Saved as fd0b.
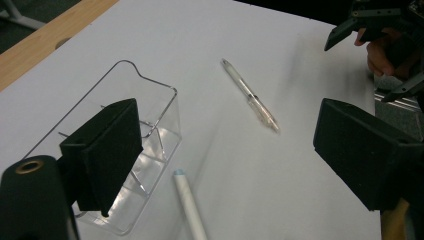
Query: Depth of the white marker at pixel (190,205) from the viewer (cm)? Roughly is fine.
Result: Around 23 cm.
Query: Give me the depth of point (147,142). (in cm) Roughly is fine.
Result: Around 18 cm.
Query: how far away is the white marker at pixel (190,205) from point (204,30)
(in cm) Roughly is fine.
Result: Around 31 cm.
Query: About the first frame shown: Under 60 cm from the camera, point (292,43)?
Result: Yep.
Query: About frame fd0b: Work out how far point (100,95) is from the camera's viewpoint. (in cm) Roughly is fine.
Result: Around 19 cm.
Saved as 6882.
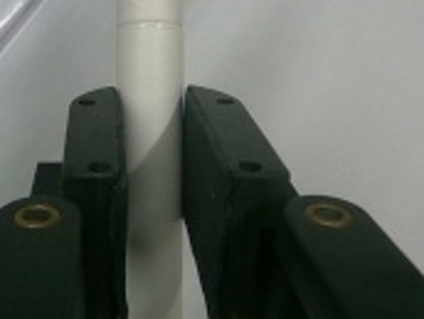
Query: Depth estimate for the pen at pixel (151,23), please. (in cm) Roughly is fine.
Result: Around 9 cm.
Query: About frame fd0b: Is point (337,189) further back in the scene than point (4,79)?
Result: Nope.
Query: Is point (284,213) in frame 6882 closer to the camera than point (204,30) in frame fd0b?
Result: Yep.
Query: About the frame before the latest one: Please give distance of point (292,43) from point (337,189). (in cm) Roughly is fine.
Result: Around 26 cm.
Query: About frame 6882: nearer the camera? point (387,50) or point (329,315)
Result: Point (329,315).
